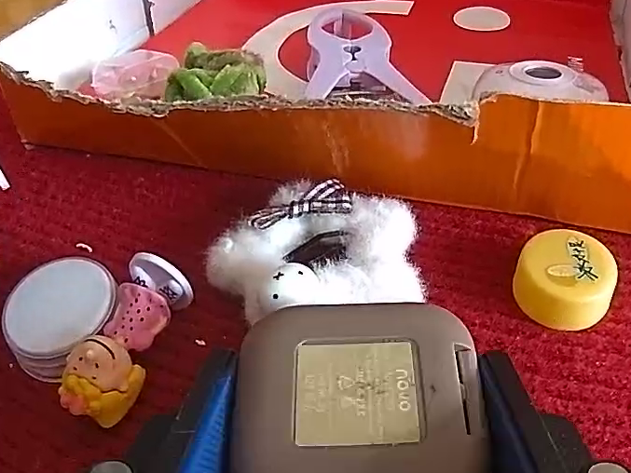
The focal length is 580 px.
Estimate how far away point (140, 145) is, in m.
0.202
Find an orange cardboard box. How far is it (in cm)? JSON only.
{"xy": [360, 165], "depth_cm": 17.7}
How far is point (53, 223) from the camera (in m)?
0.183
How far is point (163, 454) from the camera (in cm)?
8.0
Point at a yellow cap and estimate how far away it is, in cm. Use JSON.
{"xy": [565, 277], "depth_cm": 14.2}
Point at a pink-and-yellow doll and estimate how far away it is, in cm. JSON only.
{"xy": [108, 370], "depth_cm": 12.4}
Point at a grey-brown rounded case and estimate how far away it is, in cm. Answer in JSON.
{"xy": [360, 416], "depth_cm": 9.3}
